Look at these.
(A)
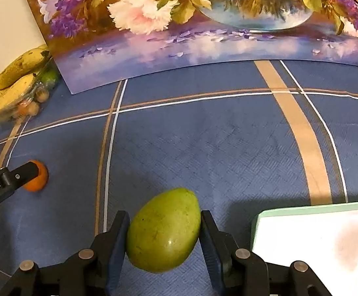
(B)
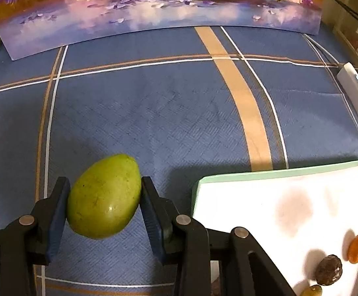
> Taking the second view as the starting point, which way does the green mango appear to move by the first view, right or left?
right
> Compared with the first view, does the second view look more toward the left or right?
right
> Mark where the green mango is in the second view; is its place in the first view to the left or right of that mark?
right
